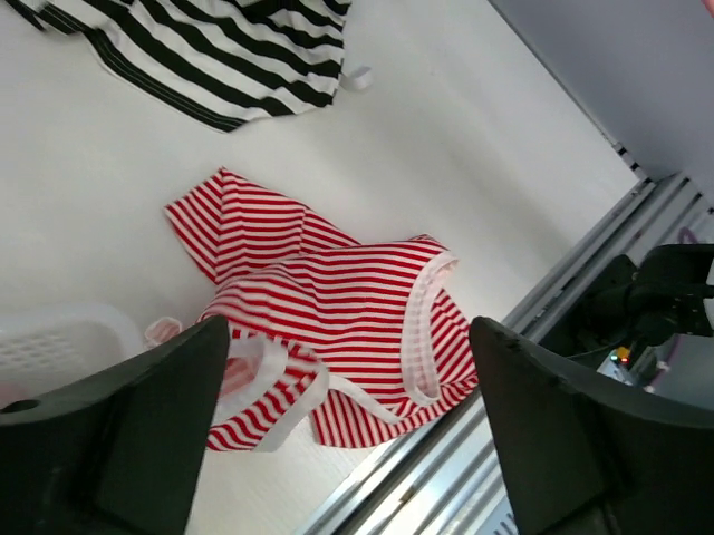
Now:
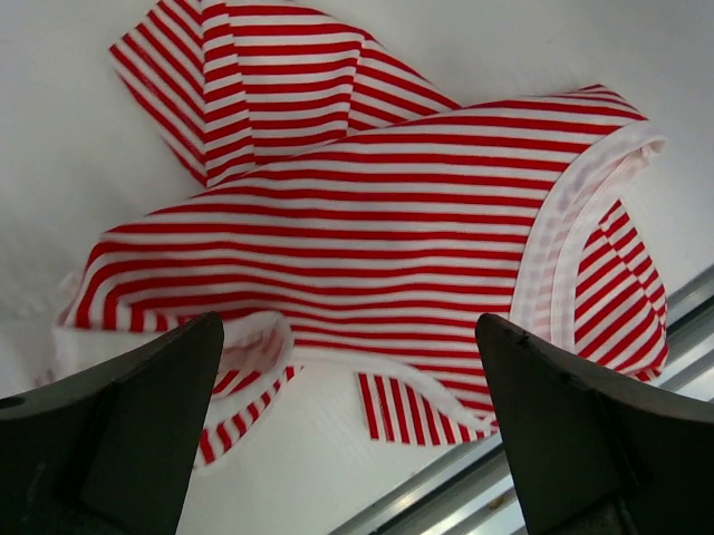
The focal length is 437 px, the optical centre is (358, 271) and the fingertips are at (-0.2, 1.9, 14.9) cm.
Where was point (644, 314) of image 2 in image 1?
[465, 345]
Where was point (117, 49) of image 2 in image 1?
[170, 206]
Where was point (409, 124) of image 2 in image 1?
[334, 251]
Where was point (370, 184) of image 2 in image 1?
[318, 281]
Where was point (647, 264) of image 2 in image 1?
[463, 320]
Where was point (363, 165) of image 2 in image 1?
[313, 271]
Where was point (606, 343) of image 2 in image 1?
[449, 361]
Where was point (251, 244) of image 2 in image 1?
[258, 313]
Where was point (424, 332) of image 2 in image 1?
[357, 362]
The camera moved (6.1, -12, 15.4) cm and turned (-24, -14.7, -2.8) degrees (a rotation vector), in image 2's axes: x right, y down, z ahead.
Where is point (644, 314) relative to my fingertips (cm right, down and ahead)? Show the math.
Match in image 1: (465, 345)
Lens distortion: small
With the camera's turn undone = (465, 345) rotated by (24, 14.7, 2.8) degrees = (600, 165)
Shift in y = 165 - 314 = -149 px
Pixels from centre = 165 - 271 = -106 px
Depth = (focal length * move down - pixels from centre * move ahead) / shift = (437 * (-12) - (-106) * 15.4) / (-149) = (-5244 - (-1632.4)) / (-149) = -3611.6 / (-149) = 24.2 cm
Right of the camera ~ 16.1 cm
Down from the camera ~ 2.4 cm
From the fingertips = (right, down, depth) - fingertips = (16.1, 2.4, 24.2) - (-0.2, 1.9, 14.9) = (16.3, 0.5, 9.3) cm
If I closed now, would that point be between the fingertips? no
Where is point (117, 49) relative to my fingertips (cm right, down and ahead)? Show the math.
Match in image 1: (170, 206)
Lens distortion: small
With the camera's turn undone = (170, 206) rotated by (24, 14.7, 2.8) degrees = (282, -1)
Shift in x = 282 - 117 = 165 px
Pixels from centre = 282 - 358 = -76 px
Depth = (focal length * move right - pixels from centre * move ahead) / shift = (437 * 6.1 - (-76) * 15.4) / 165 = (2665.7 - (-1170.4)) / 165 = 3836.1 / 165 = 23.2 cm
Right of the camera ~ -13.0 cm
Down from the camera ~ -11.9 cm
From the fingertips = (right, down, depth) - fingertips = (-13.0, -11.9, 23.2) - (-0.2, 1.9, 14.9) = (-12.8, -13.8, 8.3) cm
If I closed now, would that point be between the fingertips? no
